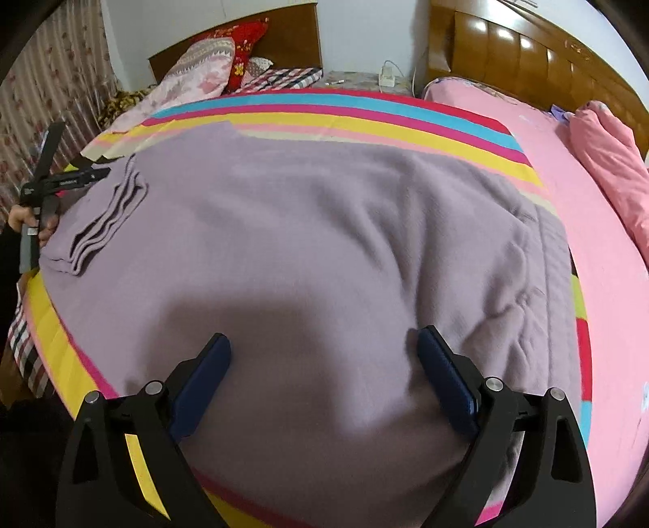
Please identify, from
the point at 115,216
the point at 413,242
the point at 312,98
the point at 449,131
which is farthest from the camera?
the point at 312,98

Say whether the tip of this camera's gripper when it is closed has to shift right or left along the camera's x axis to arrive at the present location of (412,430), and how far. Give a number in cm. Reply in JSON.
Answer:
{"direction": "right", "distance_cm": 3.3}

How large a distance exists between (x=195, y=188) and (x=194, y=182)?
0.010 m

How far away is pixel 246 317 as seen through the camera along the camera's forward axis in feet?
0.391

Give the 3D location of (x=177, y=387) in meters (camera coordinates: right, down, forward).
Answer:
(-0.048, 0.038, 0.064)

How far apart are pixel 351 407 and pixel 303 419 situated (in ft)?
0.065

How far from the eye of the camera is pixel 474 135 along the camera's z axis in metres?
0.254

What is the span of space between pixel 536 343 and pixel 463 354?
45mm

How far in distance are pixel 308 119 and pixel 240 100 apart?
0.210 metres

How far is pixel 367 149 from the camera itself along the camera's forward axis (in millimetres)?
188

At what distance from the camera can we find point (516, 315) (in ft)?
0.314

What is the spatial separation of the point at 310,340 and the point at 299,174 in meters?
0.131

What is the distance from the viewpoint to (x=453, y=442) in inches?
2.85

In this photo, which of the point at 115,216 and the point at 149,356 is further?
the point at 115,216

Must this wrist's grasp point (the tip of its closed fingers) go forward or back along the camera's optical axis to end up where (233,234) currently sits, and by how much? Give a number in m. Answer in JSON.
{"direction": "forward", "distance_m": 0.025}

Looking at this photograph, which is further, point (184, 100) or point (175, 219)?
point (184, 100)

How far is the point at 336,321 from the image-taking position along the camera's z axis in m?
0.111

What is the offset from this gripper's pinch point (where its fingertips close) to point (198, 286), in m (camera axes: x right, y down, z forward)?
(-0.076, -0.027, 0.004)

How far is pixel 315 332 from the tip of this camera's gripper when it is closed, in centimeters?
2.2

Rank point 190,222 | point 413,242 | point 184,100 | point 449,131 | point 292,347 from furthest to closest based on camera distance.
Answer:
1. point 184,100
2. point 449,131
3. point 190,222
4. point 413,242
5. point 292,347

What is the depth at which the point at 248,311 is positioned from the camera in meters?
0.121

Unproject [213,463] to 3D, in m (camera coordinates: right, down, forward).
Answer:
(-0.049, 0.084, 0.076)

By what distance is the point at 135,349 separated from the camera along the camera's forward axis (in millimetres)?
111

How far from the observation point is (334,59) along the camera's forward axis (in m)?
1.093

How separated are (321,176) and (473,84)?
1.186 m

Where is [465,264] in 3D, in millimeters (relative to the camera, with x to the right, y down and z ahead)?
(71, -3, 114)

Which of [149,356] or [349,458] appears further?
[149,356]
